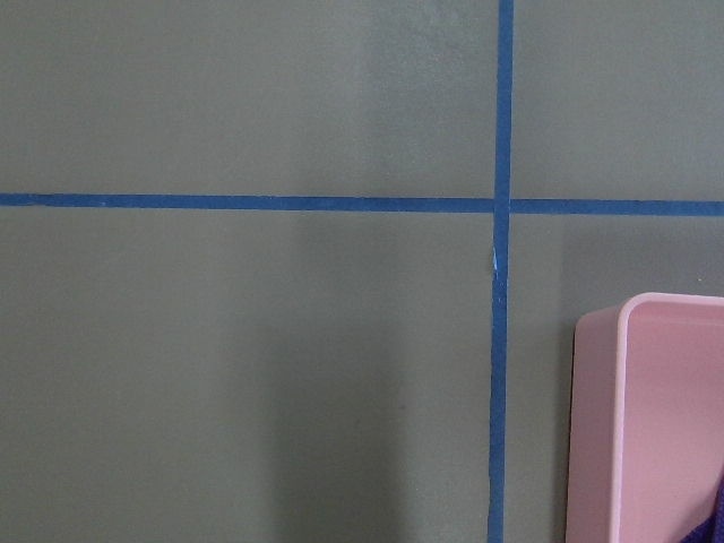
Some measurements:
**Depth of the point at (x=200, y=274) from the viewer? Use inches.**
Around 14.9 in

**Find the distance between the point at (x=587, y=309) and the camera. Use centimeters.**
Around 34.9 cm

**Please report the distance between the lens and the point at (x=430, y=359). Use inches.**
Around 14.1 in

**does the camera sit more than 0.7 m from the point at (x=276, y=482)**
No

